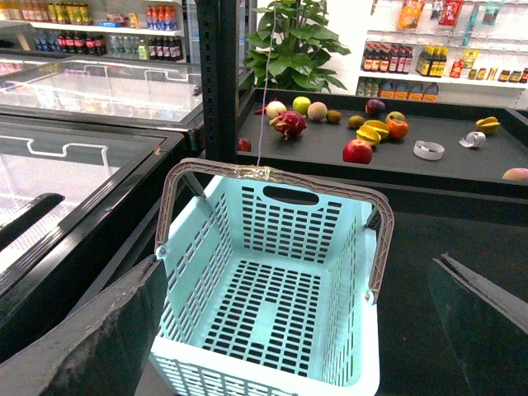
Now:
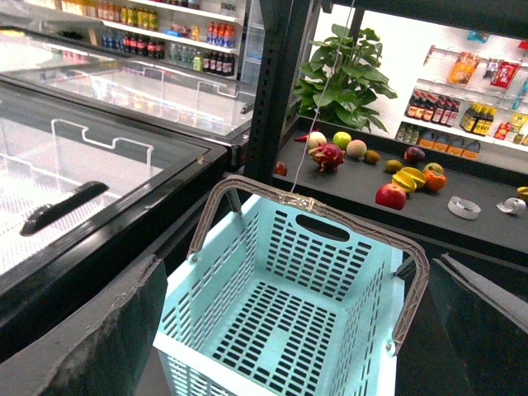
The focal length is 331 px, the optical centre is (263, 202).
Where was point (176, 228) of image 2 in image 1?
[146, 224]
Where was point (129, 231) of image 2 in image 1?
[94, 237]
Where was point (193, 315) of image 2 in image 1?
[175, 307]
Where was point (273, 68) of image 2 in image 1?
[212, 41]
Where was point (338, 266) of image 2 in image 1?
[313, 229]
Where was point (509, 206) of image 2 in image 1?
[470, 140]
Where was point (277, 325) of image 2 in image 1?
[264, 299]
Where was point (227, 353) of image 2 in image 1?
[219, 336]
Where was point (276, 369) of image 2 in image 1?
[270, 340]
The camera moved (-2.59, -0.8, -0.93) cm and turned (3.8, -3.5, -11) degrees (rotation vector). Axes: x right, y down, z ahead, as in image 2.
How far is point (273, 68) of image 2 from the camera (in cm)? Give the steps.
Match in image 1: (212, 41)
Lens distortion: small
With the camera's turn undone = (212, 41) rotated by (-3.8, 3.5, 11) degrees = (262, 63)
Shift in x = 262 - 273 = -11 px
Pixels from centre = 262 - 263 = -1 px
Depth = (focal length · move right - pixels from centre · move ahead) / shift = (331 · (-2.59) - (-1) · (-0.93)) / (-11) = (-857.29 - 0.93) / (-11) = -858.22 / (-11) = 78.0 cm
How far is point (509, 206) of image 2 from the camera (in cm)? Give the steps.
Match in image 1: (470, 140)
Lens distortion: small
With the camera's turn undone = (470, 140) rotated by (-3.8, 3.5, 11) degrees = (504, 204)
Shift in x = 504 - 509 = -5 px, too small to triangulate
Estimated depth ≈ 126.9 cm
